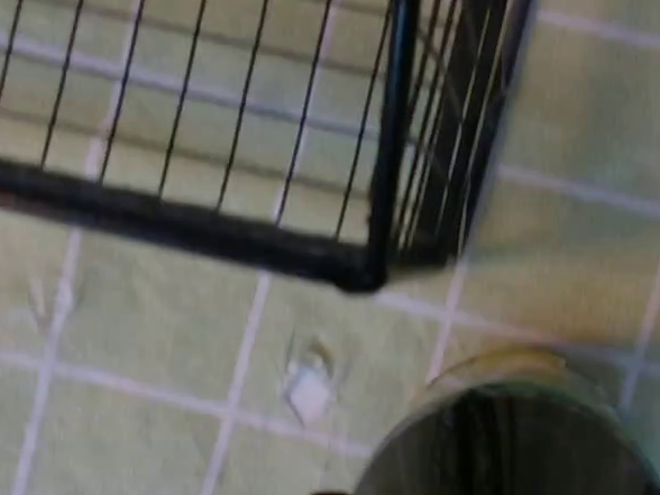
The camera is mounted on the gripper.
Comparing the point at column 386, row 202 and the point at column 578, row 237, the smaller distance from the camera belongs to the point at column 386, row 202.
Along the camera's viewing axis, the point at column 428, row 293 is two hundred forty-seven millimetres out.
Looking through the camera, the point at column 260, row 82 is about two hundred fifty-five millimetres away.
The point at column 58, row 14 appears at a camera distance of two hundred sixty-five millimetres.
